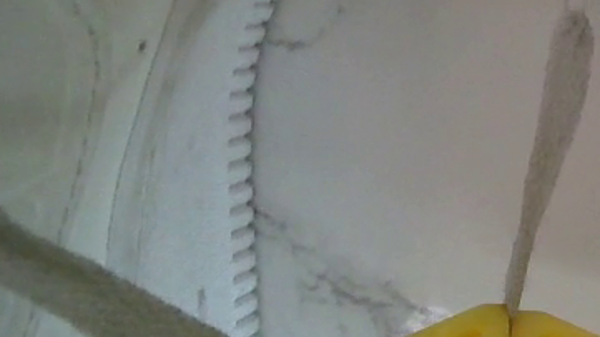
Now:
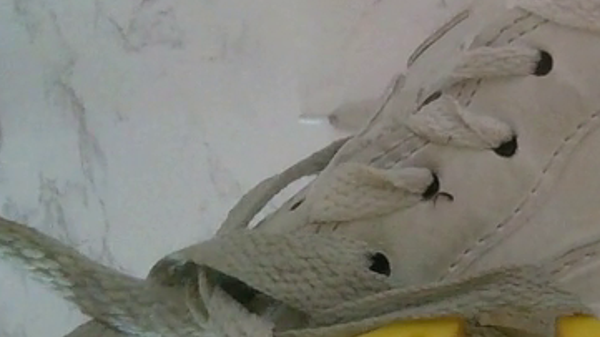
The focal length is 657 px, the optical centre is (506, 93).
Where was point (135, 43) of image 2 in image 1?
out of view
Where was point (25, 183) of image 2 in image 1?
out of view
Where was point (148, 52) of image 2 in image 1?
out of view
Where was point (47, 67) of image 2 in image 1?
out of view
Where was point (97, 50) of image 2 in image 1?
out of view
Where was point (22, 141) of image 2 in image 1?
out of view
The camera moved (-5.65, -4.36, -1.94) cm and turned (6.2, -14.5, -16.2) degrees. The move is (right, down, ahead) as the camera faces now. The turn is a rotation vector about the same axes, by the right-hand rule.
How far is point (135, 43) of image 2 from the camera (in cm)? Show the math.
Match in image 1: out of view, so can't triangulate
Estimated depth: about 33.3 cm
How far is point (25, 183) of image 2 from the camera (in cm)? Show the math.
Match in image 1: out of view, so can't triangulate
Estimated depth: about 39.4 cm
